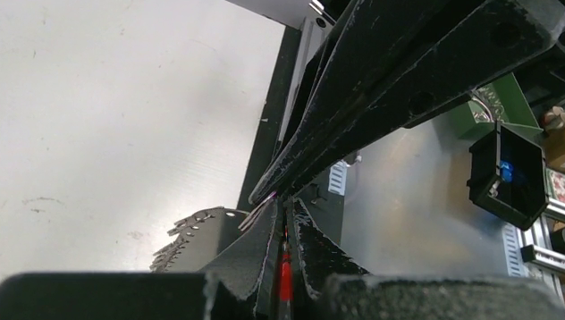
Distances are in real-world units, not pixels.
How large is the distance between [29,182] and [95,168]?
0.075m

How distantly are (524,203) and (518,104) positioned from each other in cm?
26.1

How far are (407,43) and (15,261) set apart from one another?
0.486 meters

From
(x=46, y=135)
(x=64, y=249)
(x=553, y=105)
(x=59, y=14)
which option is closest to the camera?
(x=64, y=249)

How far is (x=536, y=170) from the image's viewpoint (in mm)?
748

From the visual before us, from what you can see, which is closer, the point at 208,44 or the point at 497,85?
the point at 208,44

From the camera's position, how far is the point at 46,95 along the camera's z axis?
0.547m

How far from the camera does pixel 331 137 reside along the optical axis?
15.0 cm

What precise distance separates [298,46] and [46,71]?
1.434 ft

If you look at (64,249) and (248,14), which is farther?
(248,14)

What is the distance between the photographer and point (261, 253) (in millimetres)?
89

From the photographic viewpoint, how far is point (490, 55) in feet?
0.382

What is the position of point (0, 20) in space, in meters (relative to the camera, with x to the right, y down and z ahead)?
(-0.420, -0.208, 0.580)

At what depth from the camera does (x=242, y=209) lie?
1.839 feet

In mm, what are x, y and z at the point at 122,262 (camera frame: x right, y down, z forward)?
(-194, 124, 473)

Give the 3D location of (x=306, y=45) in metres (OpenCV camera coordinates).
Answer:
(0.048, -0.231, 0.780)

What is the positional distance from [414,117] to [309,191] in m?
0.479

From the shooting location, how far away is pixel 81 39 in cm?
61.1

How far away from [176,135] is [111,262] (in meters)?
0.202

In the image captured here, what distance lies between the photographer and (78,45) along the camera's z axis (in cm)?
60.3

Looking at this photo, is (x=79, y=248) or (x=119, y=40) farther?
(x=119, y=40)

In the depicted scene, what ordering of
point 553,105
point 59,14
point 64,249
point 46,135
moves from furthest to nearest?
point 553,105 → point 59,14 → point 46,135 → point 64,249

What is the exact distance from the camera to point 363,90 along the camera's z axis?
141 millimetres
